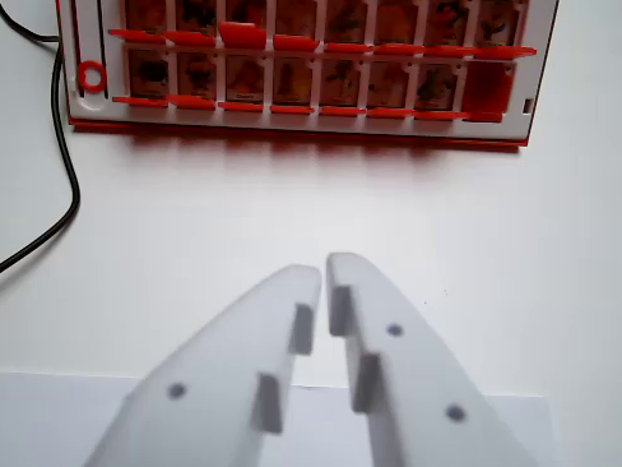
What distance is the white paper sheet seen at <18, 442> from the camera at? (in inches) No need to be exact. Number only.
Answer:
8
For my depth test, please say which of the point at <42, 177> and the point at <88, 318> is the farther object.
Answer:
point at <42, 177>
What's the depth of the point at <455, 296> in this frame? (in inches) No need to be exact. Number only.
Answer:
10
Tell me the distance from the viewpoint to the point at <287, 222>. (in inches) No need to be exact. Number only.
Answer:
11
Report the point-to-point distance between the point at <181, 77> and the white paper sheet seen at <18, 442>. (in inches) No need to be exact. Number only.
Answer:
9
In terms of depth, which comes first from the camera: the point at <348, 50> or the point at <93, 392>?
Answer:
point at <93, 392>
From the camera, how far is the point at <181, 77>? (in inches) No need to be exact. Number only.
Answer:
11
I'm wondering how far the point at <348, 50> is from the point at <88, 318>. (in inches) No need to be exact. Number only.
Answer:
9
